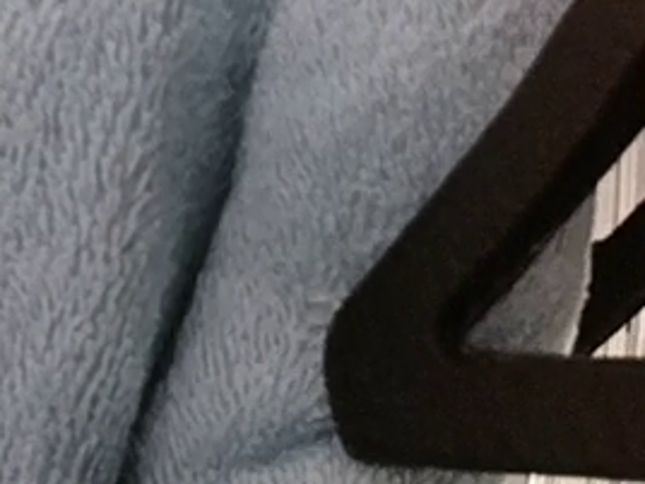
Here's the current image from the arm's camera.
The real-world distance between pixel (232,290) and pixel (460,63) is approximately three centimetres.
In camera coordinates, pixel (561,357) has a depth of seven centimetres.
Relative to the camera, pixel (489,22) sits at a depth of eight centimetres.
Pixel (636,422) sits six centimetres from the camera.
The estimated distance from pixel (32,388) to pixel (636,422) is six centimetres.
